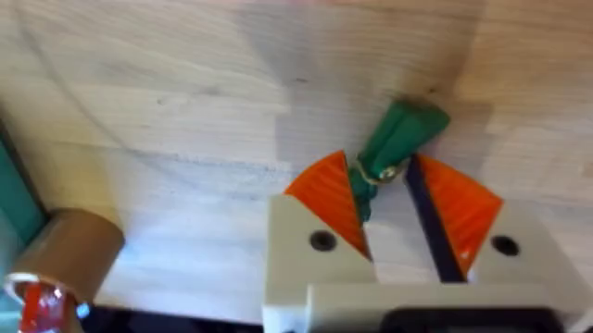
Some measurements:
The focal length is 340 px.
Estimate the true distance between the spot at pixel x=471, y=154 and the spot at pixel x=258, y=165. A rough figure will do. Spell it out. -> One hundred twenty-two millimetres.
Ranking the spot at pixel x=520, y=94 and the spot at pixel x=258, y=165 by distance from the camera, which comes out farther? -> The spot at pixel x=258, y=165.
The vegetable located at x=398, y=139 from the spot at pixel x=105, y=273, distance? A rough figure will do. Spell it out. -> Two hundred twenty-five millimetres.
